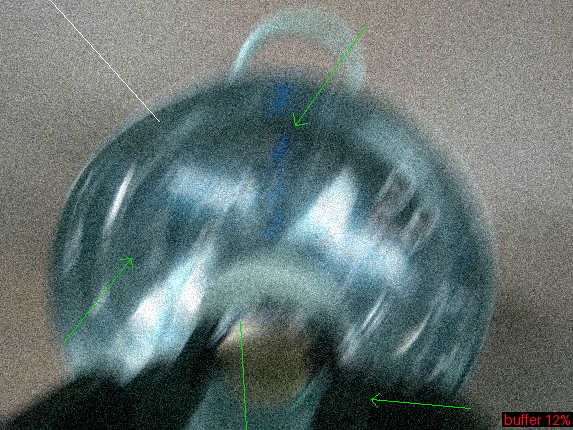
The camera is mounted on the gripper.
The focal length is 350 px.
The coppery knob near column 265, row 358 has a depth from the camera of 13.2 cm.
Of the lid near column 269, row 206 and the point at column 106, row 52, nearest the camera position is the lid near column 269, row 206.
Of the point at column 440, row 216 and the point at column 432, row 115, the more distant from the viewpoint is the point at column 432, row 115.
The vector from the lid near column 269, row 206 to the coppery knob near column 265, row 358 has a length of 9.9 cm.
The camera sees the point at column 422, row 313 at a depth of 20.4 cm.
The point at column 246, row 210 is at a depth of 20.8 cm.
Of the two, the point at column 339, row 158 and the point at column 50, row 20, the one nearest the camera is the point at column 339, row 158.
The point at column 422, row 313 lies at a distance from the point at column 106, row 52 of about 32.0 cm.
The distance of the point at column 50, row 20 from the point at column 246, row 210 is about 25.0 cm.
